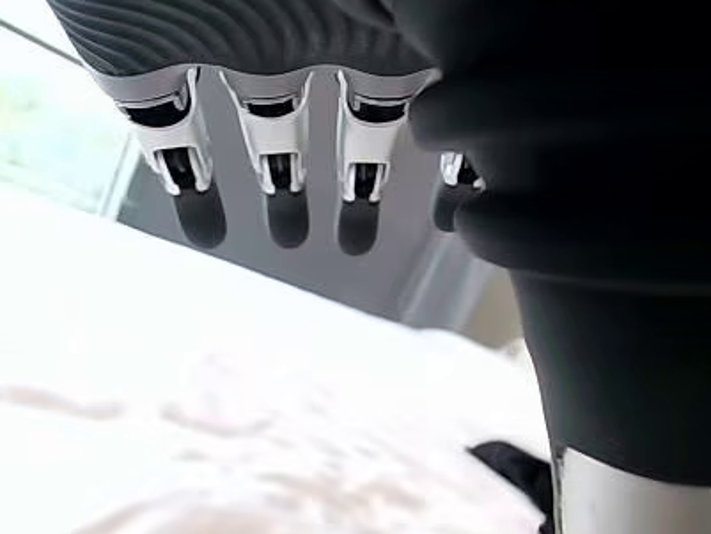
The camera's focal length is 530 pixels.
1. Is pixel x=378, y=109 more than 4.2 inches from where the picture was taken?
yes
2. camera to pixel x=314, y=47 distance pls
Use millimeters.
about 92 millimeters
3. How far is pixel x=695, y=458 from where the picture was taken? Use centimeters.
about 6.2 centimeters
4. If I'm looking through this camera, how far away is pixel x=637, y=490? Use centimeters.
about 6.6 centimeters
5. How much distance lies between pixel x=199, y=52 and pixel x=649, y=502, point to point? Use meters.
about 0.094 meters
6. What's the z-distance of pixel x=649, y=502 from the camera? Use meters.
about 0.065 meters
